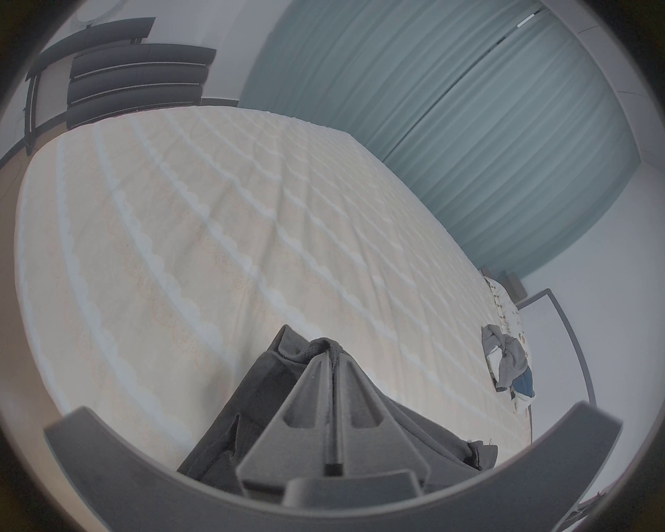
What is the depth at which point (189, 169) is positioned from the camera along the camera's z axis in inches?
7.84

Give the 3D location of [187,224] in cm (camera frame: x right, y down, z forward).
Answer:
(-15.9, -4.5, 16.3)

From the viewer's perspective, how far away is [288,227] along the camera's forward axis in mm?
251

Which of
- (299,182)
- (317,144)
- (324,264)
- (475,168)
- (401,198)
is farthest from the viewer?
(475,168)

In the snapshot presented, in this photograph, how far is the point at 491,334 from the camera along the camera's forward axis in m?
0.486

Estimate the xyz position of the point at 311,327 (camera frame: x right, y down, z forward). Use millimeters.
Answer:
(-22, 68, 191)

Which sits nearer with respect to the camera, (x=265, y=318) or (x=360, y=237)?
(x=265, y=318)

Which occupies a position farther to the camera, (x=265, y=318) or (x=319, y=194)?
(x=319, y=194)

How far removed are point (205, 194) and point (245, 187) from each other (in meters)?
0.065

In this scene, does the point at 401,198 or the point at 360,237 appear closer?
the point at 360,237

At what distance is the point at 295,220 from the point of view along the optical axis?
0.266 meters

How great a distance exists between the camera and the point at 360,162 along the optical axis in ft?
2.332

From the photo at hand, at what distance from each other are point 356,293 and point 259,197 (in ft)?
0.665

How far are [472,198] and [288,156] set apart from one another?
1.463 meters

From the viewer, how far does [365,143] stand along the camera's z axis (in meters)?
1.253

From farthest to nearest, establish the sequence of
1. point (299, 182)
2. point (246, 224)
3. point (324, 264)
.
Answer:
point (299, 182)
point (324, 264)
point (246, 224)

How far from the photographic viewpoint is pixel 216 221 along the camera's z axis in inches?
7.41

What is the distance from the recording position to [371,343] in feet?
0.737

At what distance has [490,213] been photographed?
112.9cm

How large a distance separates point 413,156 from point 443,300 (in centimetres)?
123.1

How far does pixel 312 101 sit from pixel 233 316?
5.821ft

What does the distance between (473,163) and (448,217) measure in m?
0.475

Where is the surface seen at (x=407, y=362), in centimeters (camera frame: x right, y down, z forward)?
(11.4, 14.6, 24.1)
